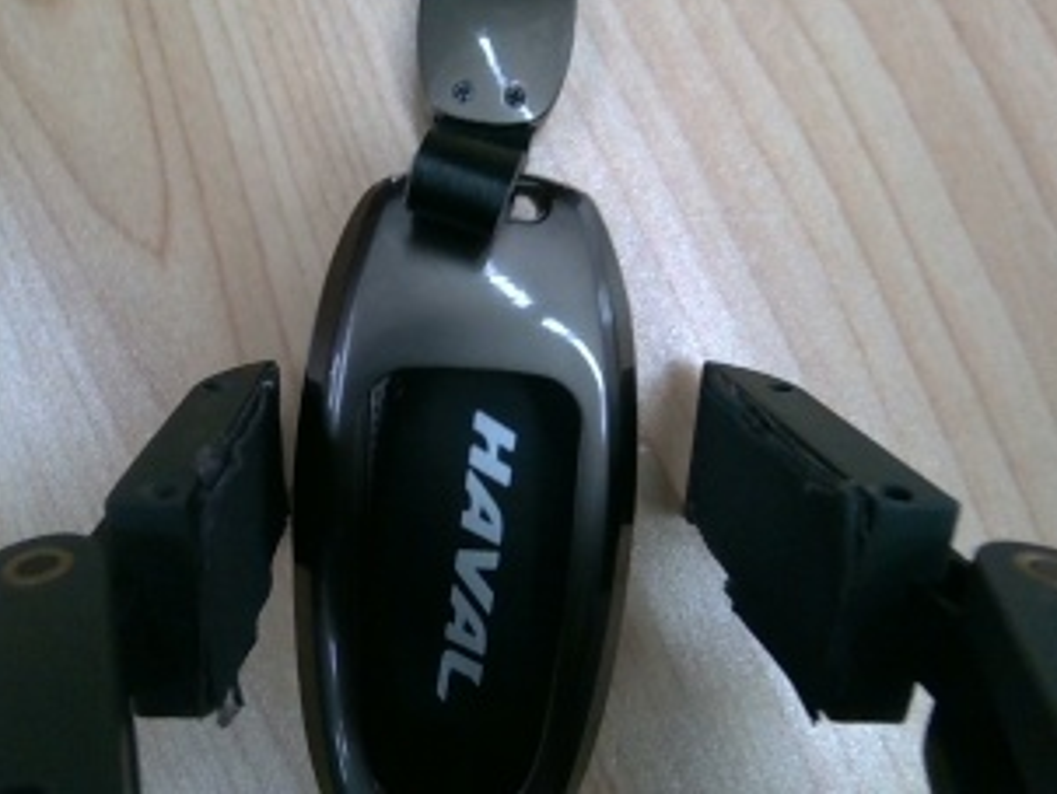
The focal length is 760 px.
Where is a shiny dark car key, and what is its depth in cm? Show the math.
Location: (467, 414)
Endpoints: (306, 374), (631, 374)
Apparent span = 631 - 306 = 325 px
Physical span ≈ 3.4 cm
Distance from the camera = focal length × physical span / apparent span = 760 × 3.4 / 325 = 8.0 cm
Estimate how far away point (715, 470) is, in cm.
8.5
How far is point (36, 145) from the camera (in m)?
0.108
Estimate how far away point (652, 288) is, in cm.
10.7
